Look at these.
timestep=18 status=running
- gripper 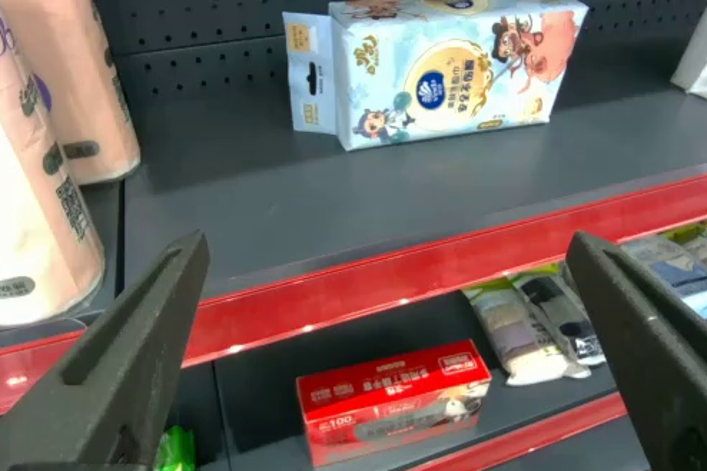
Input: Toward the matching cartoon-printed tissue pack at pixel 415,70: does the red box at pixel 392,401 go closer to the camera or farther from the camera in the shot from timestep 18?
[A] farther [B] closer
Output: B
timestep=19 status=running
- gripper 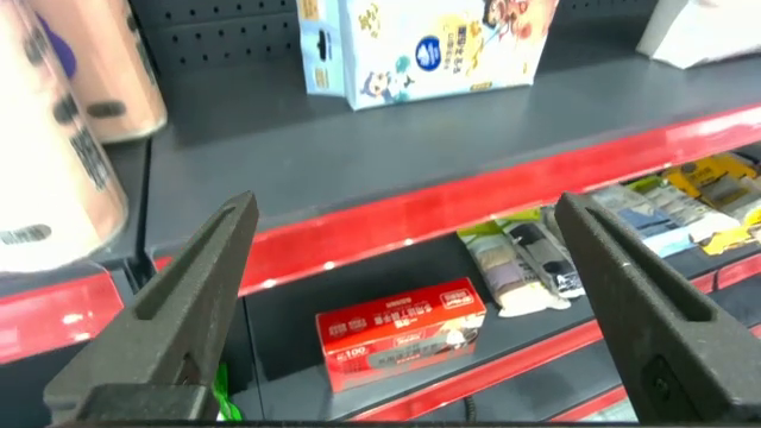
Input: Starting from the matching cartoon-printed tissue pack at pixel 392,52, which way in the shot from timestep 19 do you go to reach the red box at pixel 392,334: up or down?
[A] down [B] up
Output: A
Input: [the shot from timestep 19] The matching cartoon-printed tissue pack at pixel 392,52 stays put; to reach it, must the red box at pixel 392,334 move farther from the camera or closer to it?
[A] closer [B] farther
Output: A
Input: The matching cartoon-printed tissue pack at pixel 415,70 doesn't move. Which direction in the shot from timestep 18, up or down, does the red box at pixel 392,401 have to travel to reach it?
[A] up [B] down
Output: A
